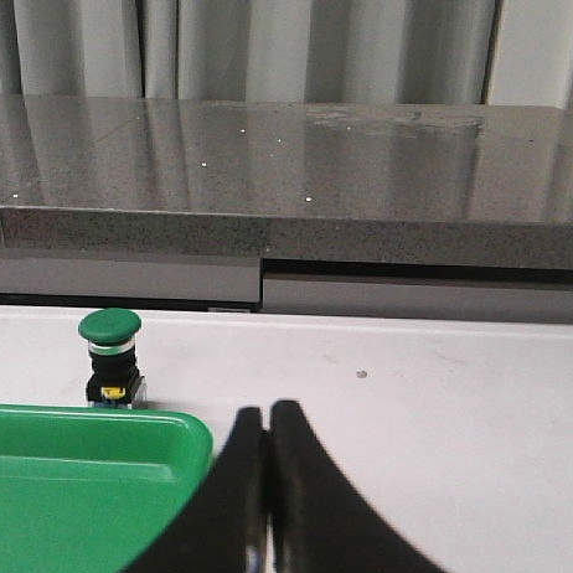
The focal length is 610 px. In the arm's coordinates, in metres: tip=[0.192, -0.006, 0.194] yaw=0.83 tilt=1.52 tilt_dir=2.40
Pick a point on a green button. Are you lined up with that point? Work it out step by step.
Green button: pixel (111, 325)
Spot straight below the gripper: below the image
Gap right in the image ≈ -0.098 m
Gap up in the image ≈ 0.245 m
Image right, in the arm's axes = (cos(yaw), sin(yaw)) = (cos(0.83), sin(0.83)) = (0.675, 0.738)
Image up, in the arm's axes = (-sin(yaw), cos(yaw)) = (-0.738, 0.675)
Move = gap right × image right + gap up × image up = -0.098 × (0.675, 0.738) + 0.245 × (-0.738, 0.675) = (-0.247, 0.093) m
Goal = tip + move = (0.192, -0.006) + (-0.247, 0.093) = (-0.055, 0.087) m
Length of the move = √((-0.247)² + 0.093²) = 0.264 m
Lined up (within 0.02 m)? 0.264 ≥ 0.02, so no
